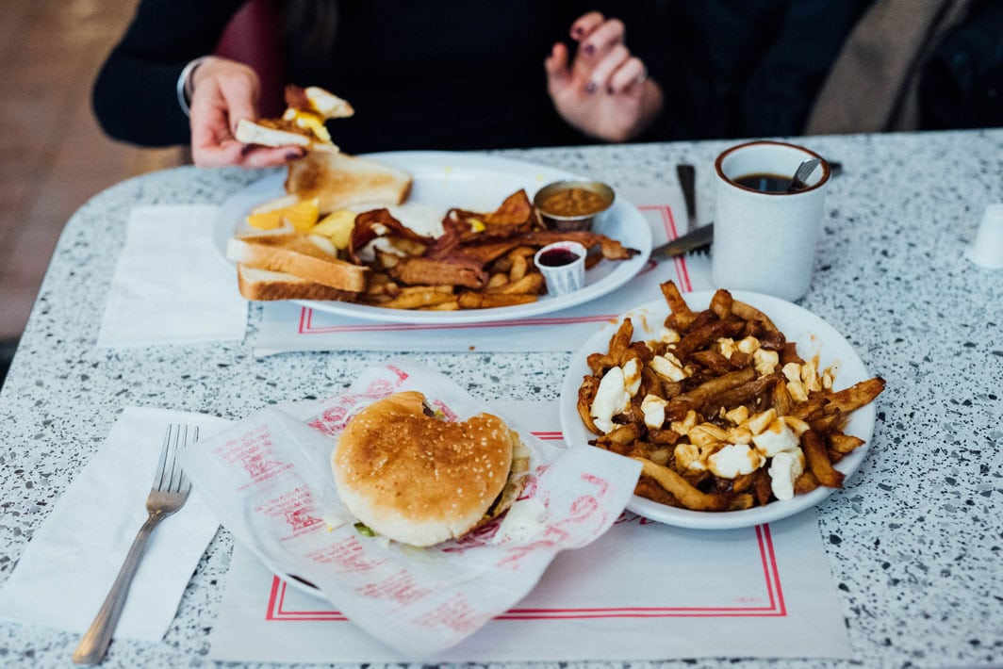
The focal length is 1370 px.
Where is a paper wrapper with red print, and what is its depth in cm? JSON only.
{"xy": [386, 573], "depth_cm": 75.1}
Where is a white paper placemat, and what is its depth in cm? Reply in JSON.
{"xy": [591, 596], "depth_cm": 76.0}
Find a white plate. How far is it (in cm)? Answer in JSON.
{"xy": [474, 197], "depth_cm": 114.8}
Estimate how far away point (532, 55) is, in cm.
140.4
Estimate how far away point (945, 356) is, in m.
0.925
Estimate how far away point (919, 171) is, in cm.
114.6
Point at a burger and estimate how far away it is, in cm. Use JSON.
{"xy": [425, 469], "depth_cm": 77.2}
